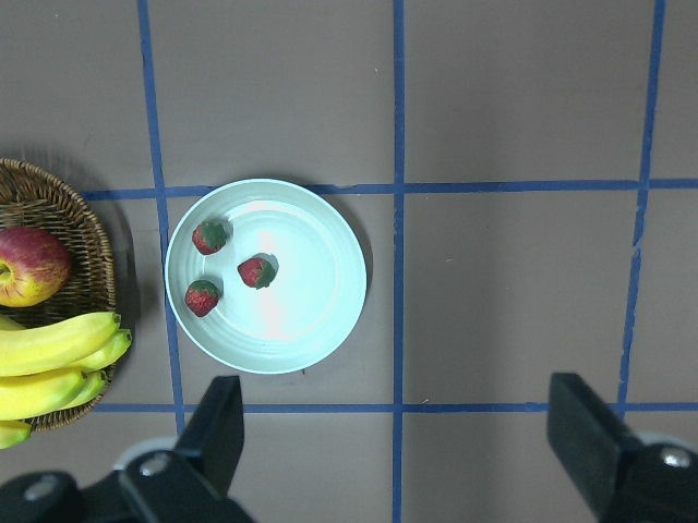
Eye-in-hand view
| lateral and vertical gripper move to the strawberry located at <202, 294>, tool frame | Left 0.168 metres and down 0.063 metres. |
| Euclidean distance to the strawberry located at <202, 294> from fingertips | 0.369 metres. |
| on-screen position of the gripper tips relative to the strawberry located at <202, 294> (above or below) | Below. |
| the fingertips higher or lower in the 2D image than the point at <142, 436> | Higher. |
